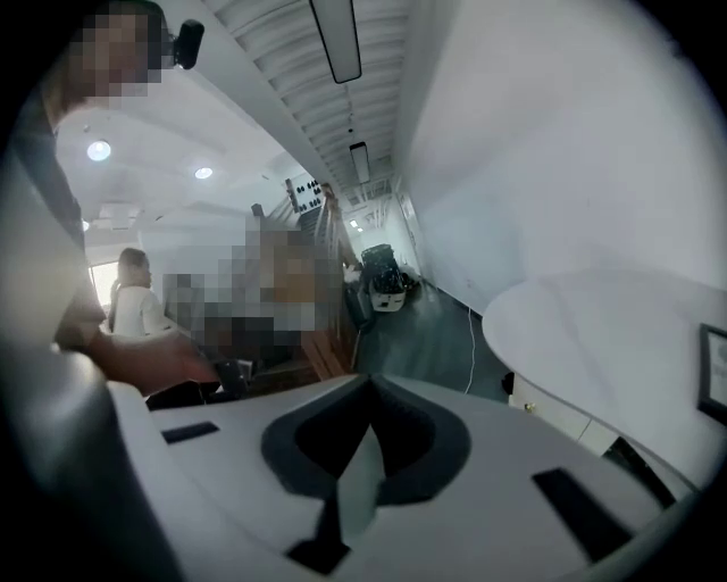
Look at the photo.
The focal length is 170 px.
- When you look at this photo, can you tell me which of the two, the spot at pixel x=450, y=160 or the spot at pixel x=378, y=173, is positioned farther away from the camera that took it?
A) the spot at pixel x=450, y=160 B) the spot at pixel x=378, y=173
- B)
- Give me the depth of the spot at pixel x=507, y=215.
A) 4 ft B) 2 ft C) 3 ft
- C)
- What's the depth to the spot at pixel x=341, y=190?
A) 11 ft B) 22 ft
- A)
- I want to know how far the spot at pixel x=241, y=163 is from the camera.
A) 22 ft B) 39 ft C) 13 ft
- C)
